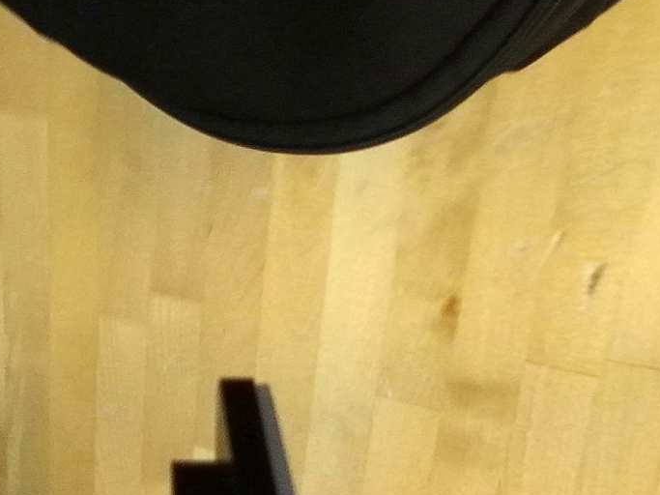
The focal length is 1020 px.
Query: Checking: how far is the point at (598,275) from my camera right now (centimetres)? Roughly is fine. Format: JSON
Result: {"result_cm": 40}
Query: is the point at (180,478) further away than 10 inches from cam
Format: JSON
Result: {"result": false}
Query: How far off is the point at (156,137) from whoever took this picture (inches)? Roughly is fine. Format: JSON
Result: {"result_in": 18}
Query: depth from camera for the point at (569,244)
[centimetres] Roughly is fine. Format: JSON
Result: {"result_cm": 40}
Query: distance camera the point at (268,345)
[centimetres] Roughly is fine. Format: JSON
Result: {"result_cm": 46}
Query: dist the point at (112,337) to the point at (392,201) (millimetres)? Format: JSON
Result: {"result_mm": 156}
